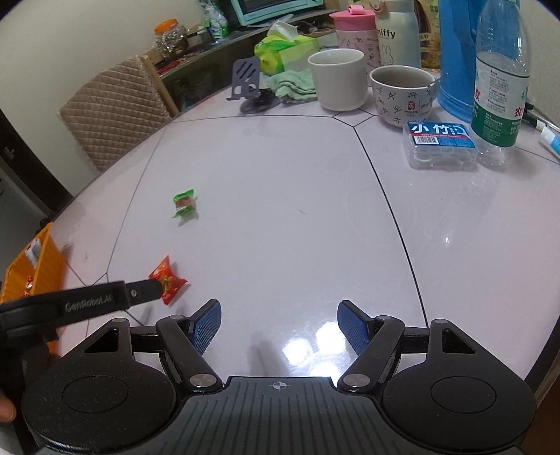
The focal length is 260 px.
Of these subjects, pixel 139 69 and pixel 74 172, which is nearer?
pixel 139 69

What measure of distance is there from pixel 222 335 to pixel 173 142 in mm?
403

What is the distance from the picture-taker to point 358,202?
0.259 metres

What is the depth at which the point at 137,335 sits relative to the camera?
80 millimetres

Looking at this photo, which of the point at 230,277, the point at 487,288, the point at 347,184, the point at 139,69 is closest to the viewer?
the point at 487,288

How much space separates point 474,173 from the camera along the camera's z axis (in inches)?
9.30

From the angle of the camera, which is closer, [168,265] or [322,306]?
[322,306]

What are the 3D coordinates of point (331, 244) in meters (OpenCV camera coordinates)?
(0.049, 0.002, 0.241)

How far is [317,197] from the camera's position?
27.8 cm

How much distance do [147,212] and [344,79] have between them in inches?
13.47

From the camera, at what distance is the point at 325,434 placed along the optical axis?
0.040 metres

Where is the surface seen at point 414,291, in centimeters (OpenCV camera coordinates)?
(11.2, 4.1, 19.5)

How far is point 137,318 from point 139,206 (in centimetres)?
19.5

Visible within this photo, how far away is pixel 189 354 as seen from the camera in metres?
0.069

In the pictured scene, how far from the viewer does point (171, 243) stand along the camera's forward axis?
0.303 m

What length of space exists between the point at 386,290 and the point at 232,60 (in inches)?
56.85

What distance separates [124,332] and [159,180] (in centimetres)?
37.6

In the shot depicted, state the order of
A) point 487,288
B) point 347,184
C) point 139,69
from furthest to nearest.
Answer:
point 139,69 → point 347,184 → point 487,288

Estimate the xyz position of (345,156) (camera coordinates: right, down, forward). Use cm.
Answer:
(8.1, -10.5, 30.3)

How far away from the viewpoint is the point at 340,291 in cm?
21.4

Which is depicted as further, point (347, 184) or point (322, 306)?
point (347, 184)

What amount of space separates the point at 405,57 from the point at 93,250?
1.907 ft

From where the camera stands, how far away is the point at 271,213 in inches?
11.14
